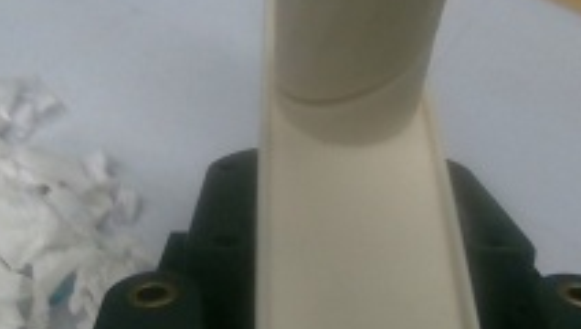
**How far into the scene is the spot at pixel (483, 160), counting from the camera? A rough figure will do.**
Its depth is about 231 millimetres.

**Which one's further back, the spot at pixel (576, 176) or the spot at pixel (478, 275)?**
It would be the spot at pixel (576, 176).

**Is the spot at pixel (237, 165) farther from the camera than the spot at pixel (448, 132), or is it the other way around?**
My answer is the spot at pixel (448, 132).

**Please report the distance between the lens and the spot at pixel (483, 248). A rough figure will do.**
That's 83 millimetres.

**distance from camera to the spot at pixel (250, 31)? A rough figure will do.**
It's roughly 261 millimetres from the lens.

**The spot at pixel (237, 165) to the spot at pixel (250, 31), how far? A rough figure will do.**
About 167 millimetres apart.

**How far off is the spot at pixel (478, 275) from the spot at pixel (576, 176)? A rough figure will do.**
I'd say 175 millimetres.

